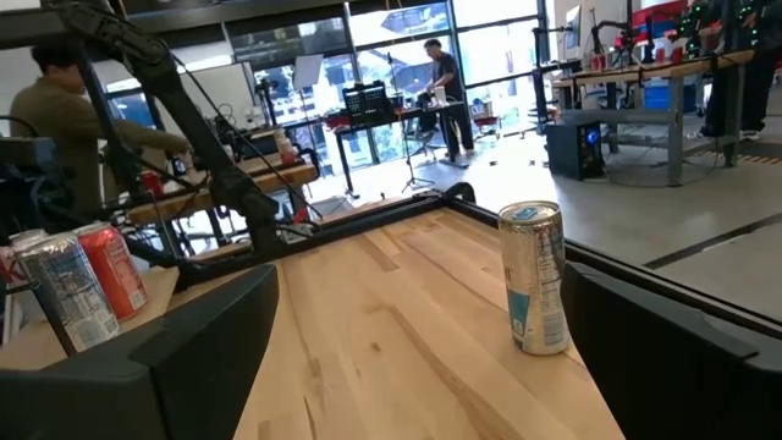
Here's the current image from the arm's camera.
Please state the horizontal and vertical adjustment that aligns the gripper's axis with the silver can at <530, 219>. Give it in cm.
Right 10.4 centimeters, down 5.7 centimeters.
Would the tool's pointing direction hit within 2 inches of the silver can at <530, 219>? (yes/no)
No.
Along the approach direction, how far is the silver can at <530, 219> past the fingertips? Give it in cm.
20.9 centimeters.
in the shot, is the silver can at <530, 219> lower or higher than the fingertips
Higher.
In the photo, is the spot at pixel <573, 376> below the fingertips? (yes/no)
Yes.
